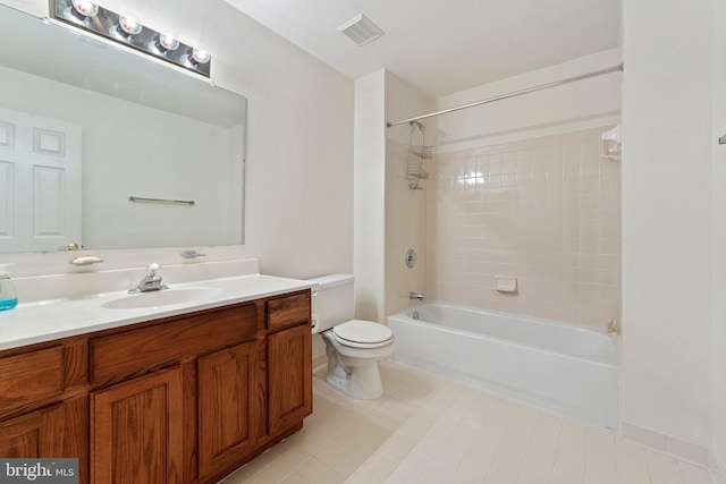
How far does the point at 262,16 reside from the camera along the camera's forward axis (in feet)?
6.21

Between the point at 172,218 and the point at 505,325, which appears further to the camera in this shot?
the point at 505,325

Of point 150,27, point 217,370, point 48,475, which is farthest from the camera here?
point 150,27

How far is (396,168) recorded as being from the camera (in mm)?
2688

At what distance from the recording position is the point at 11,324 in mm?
874

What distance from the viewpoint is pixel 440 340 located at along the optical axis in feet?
7.46

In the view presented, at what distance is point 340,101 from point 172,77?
1299mm

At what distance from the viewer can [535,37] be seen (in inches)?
83.7

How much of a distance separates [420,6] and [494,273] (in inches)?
82.2

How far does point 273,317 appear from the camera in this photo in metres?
1.42

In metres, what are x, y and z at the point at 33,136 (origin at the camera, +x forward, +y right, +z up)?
(1.18, -1.26, 0.40)

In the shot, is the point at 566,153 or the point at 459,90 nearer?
the point at 566,153

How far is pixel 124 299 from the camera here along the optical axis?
1.27 meters

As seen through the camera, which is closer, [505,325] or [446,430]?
[446,430]

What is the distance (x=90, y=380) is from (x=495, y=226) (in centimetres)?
275

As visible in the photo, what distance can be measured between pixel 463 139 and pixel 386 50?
111 centimetres

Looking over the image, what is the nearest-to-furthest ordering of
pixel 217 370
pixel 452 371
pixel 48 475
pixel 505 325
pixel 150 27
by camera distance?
pixel 48 475 < pixel 217 370 < pixel 150 27 < pixel 452 371 < pixel 505 325

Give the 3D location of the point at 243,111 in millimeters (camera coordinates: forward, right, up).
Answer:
(1865, -720, 785)

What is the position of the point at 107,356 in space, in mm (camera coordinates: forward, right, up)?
(936, -773, -346)

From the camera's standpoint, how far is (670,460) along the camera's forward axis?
1.43 m

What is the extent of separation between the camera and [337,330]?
2.00 meters

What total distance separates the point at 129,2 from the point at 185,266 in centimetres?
124

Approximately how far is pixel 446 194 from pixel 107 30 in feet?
8.51
